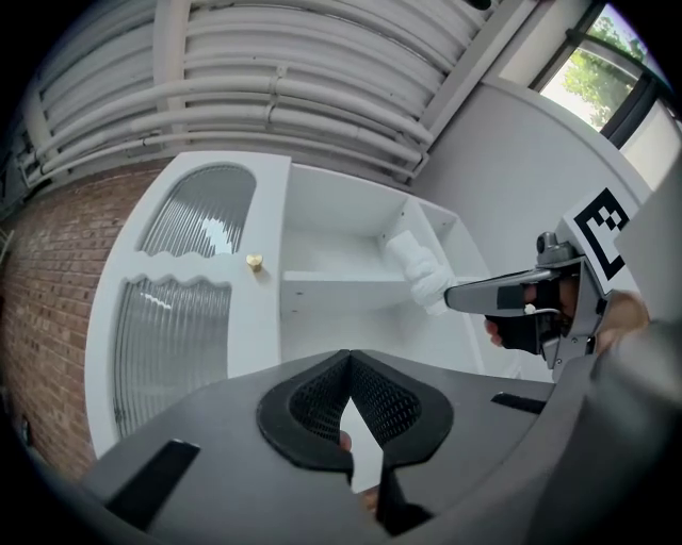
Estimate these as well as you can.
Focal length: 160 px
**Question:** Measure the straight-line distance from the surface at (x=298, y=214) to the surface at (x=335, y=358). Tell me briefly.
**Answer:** That's roughly 50.6 centimetres.

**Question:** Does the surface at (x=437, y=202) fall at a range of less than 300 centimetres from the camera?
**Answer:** yes

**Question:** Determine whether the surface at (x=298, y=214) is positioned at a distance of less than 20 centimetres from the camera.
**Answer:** no

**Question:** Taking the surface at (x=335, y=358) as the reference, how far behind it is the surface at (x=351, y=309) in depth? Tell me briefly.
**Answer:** Roughly 36.5 centimetres.

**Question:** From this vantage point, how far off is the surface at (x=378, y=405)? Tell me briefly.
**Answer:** That's 7.1 centimetres.

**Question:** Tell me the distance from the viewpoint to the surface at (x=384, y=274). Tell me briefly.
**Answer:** That's 61.9 centimetres.

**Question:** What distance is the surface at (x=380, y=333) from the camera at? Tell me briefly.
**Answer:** The camera is 50.3 centimetres from the surface at (x=380, y=333).

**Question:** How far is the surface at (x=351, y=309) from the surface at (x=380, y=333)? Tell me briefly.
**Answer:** About 14.4 centimetres.

